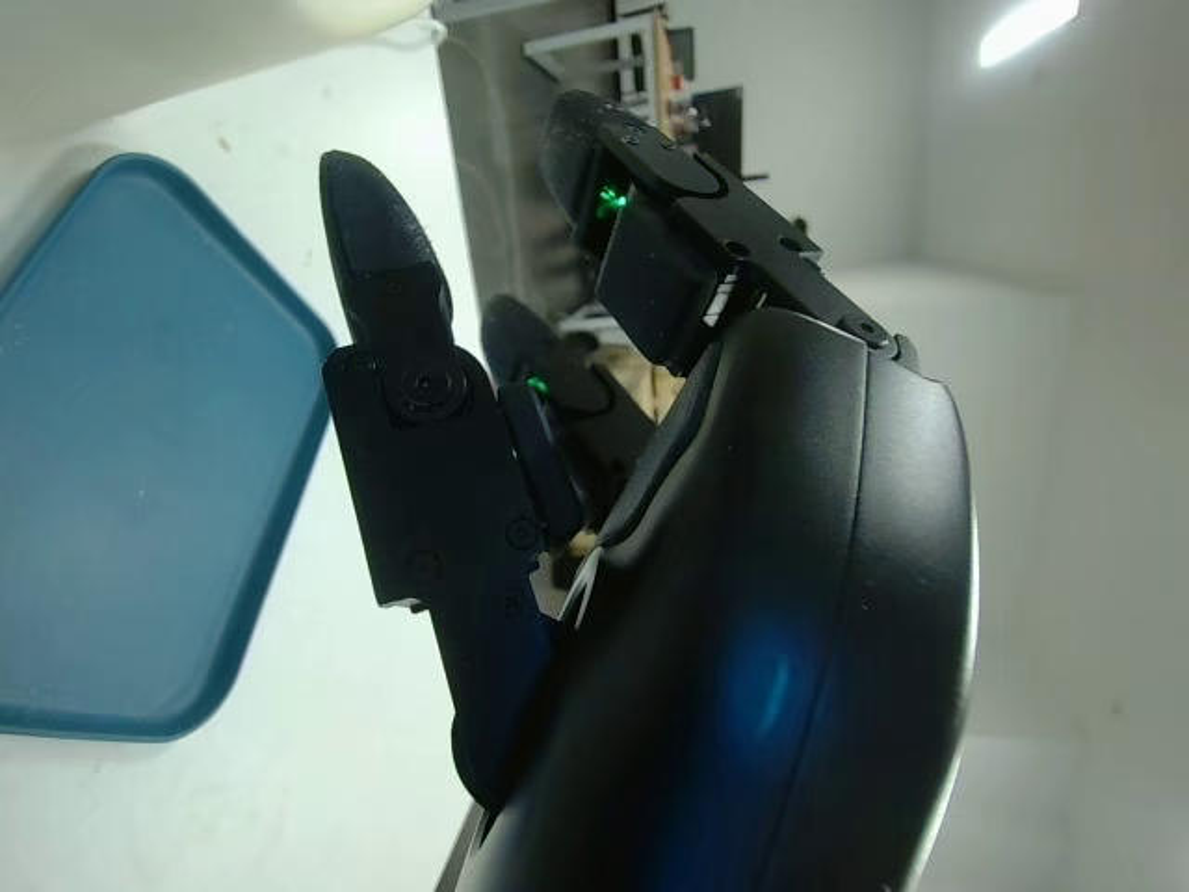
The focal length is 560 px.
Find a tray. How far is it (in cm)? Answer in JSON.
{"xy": [132, 465], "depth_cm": 24.1}
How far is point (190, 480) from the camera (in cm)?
26.7
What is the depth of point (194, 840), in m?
0.264
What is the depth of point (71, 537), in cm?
21.7
